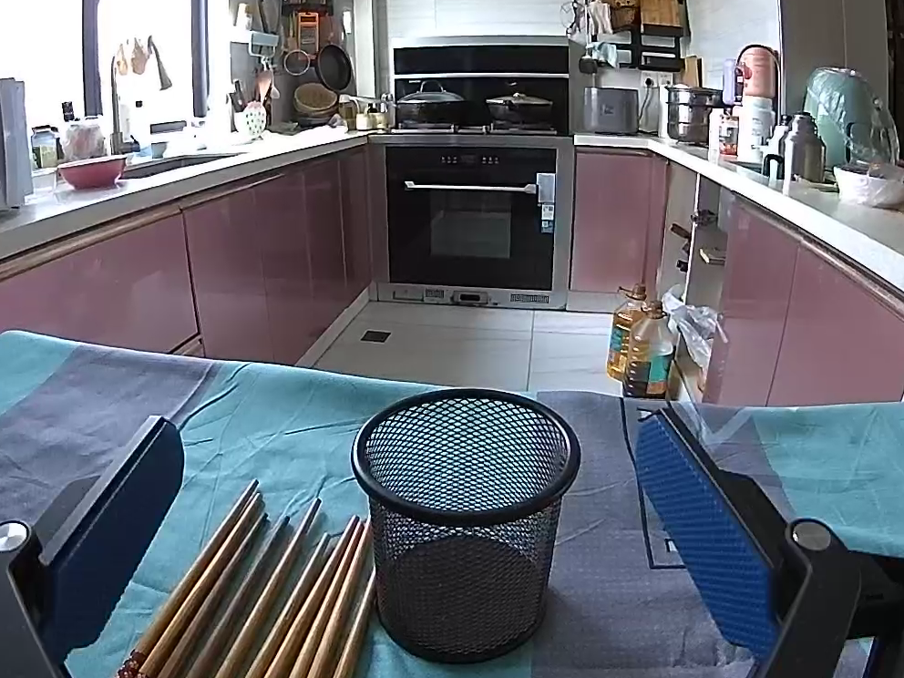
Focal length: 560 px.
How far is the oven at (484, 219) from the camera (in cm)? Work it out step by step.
Actual size ≈ 80.0 cm
Edges: (386, 216), (570, 222)
Apparent size = √((570 - 386)² + (222 - 216)²) = 184 px
Depth = focal length × actual size / apparent size = 560 × 80.0 / 184 = 243.5 cm
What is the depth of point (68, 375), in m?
0.42
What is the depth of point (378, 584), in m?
0.21
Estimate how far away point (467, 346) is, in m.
2.12
